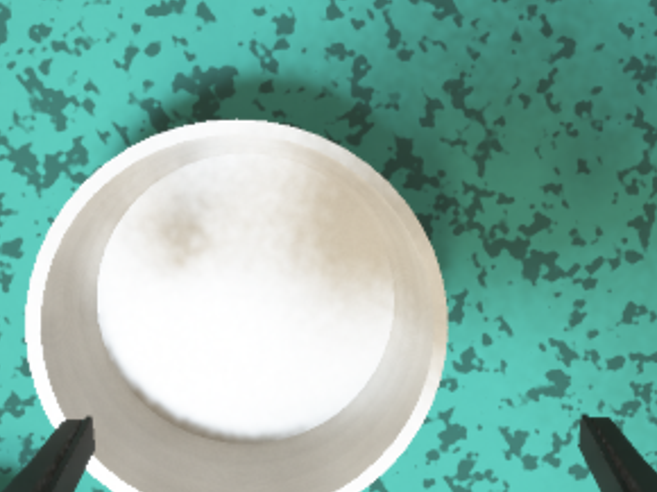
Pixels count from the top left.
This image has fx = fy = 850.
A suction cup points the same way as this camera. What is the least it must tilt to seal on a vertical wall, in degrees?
81
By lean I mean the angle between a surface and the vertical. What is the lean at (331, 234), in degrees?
90
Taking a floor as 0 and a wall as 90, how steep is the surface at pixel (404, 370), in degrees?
80
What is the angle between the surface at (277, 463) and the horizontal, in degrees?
75
